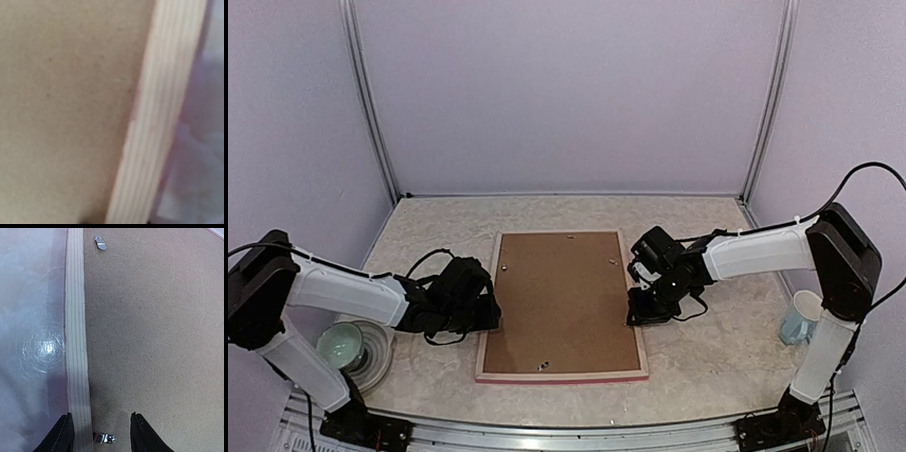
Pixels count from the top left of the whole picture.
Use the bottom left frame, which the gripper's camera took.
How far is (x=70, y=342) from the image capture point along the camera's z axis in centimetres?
11.3

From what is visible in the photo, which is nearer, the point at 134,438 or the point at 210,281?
the point at 134,438

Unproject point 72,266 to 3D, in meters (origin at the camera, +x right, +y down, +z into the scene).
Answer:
(-0.034, -0.065, 0.132)

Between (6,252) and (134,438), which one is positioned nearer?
(134,438)

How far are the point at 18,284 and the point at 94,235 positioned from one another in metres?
0.091

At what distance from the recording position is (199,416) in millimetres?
141

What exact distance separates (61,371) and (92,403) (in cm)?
3.2

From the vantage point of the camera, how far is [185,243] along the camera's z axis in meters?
0.191

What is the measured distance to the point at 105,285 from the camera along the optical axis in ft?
0.442

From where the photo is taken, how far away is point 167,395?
13.3cm

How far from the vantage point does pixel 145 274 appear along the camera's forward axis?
5.97 inches

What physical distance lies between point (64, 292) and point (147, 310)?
7.2 centimetres

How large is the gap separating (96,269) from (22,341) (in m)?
0.086

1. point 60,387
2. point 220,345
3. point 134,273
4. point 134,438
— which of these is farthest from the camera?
point 220,345

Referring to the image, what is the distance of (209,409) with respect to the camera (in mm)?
147

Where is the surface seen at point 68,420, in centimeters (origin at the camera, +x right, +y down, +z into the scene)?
(-2.4, 4.6, 8.4)

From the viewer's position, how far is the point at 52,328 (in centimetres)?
11.8
